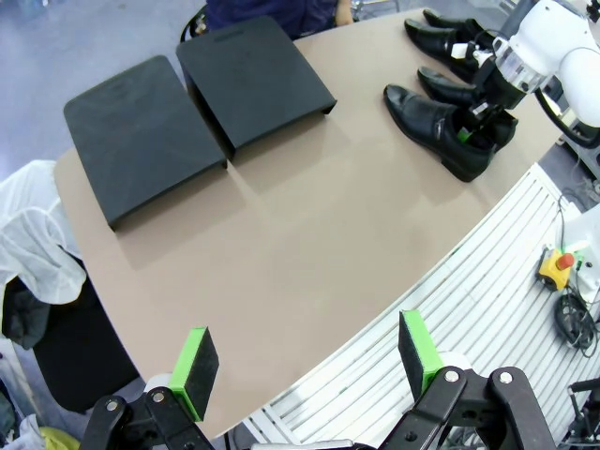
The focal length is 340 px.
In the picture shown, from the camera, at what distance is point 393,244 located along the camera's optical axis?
56.3 centimetres

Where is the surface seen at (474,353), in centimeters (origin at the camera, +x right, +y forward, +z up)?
(37.1, 63.7, -26.6)

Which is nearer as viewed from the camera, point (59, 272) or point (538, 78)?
point (538, 78)

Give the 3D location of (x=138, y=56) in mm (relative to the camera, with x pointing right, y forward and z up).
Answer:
(-1132, 1941, 1196)

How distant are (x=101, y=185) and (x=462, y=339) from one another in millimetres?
745

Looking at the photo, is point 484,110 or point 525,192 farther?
point 525,192

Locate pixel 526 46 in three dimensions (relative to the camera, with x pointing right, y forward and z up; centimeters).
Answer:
(34.1, 38.4, 28.1)

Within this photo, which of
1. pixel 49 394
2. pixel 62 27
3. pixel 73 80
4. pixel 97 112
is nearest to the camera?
pixel 97 112

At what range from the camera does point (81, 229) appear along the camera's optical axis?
510mm

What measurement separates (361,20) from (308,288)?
2486 mm

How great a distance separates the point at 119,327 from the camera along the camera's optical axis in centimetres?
45.9

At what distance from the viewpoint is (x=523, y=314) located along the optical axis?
0.682 m

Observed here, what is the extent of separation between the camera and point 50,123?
1655mm

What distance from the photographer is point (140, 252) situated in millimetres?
509

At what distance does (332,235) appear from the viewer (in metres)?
0.557

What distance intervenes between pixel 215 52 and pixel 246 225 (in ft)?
1.082

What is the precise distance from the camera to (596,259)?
0.661m

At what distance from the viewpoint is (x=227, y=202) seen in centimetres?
56.0

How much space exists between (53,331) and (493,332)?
1.272 metres

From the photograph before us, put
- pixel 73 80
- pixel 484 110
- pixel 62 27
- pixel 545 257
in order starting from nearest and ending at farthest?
pixel 484 110 < pixel 545 257 < pixel 73 80 < pixel 62 27

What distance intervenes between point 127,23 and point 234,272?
2.686m

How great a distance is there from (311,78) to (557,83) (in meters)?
2.465
